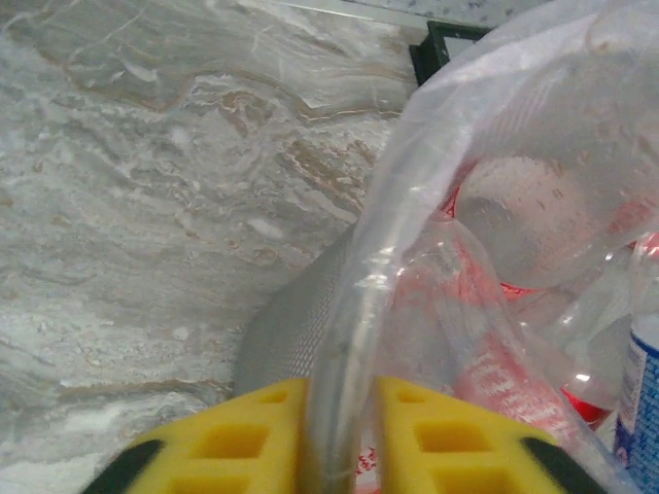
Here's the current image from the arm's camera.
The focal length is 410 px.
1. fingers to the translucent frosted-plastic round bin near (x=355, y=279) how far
1.4 in.
